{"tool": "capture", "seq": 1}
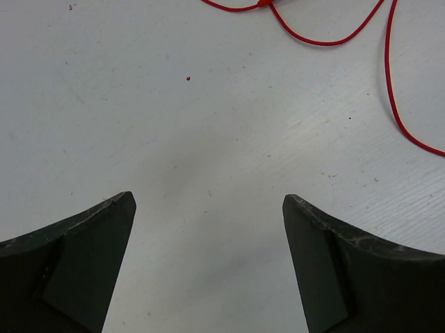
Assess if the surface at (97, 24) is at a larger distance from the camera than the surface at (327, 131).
yes
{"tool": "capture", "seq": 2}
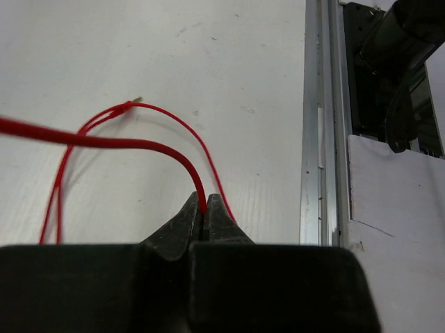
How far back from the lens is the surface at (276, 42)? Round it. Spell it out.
thirty-one centimetres
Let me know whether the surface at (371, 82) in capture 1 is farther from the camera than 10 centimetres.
yes
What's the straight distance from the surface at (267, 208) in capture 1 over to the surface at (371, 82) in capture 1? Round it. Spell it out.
fourteen centimetres
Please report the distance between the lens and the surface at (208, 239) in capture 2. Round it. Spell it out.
eight centimetres
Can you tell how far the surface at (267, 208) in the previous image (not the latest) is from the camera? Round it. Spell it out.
twenty-five centimetres
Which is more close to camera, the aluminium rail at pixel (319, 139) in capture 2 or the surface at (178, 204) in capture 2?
the surface at (178, 204) in capture 2
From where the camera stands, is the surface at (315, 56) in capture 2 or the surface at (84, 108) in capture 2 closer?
the surface at (84, 108) in capture 2
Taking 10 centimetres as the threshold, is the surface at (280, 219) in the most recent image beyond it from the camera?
yes
